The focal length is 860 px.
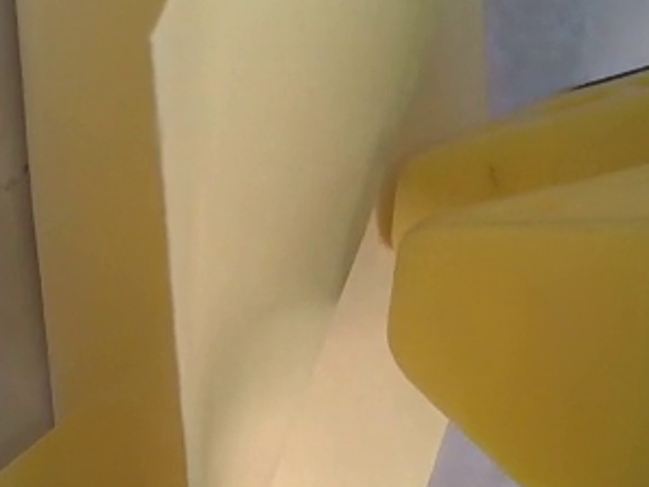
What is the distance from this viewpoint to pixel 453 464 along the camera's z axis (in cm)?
14.9

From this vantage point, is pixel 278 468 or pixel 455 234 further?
pixel 278 468

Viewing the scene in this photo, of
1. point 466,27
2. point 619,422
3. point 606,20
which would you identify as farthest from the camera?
point 606,20

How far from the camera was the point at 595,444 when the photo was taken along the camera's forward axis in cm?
7.3

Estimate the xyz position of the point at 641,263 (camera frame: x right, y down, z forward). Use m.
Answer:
(0.023, 0.002, 0.067)

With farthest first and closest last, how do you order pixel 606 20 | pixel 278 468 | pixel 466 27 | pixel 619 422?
pixel 606 20 → pixel 466 27 → pixel 278 468 → pixel 619 422

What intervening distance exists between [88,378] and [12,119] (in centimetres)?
2.7

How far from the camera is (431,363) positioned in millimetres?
89

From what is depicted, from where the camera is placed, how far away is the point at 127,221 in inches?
3.32

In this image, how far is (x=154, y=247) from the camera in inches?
3.37

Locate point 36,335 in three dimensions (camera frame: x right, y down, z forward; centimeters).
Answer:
(-2.9, 0.9, 8.2)

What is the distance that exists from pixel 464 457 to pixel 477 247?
0.264 ft

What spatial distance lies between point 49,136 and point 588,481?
5.7cm

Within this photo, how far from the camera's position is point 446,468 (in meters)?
0.148

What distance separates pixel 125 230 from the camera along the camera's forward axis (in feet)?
0.276

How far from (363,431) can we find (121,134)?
63 millimetres

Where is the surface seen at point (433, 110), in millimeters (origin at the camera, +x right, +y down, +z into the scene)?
(17, -21, 139)

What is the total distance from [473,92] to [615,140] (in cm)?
4.6

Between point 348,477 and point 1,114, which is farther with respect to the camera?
point 348,477

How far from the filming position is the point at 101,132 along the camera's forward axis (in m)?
0.082

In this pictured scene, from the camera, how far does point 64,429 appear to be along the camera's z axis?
8.4 centimetres
